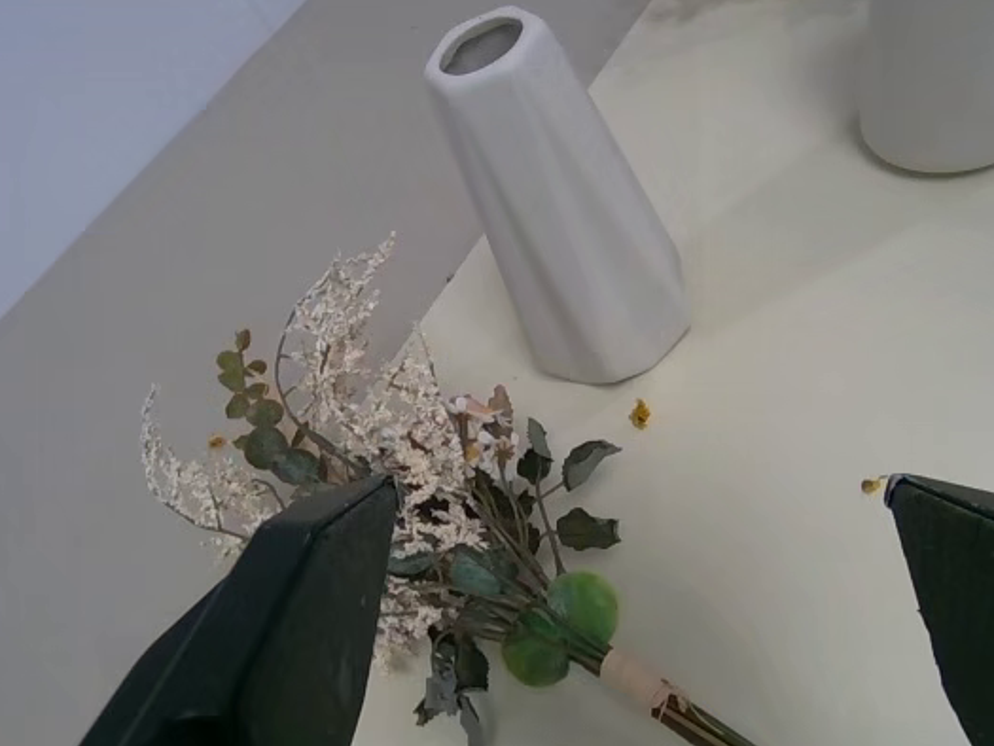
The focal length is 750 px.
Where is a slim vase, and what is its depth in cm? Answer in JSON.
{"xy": [580, 243], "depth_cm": 27.6}
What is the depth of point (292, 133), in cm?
55.8
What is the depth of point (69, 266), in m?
0.586
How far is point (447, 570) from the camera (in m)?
0.257
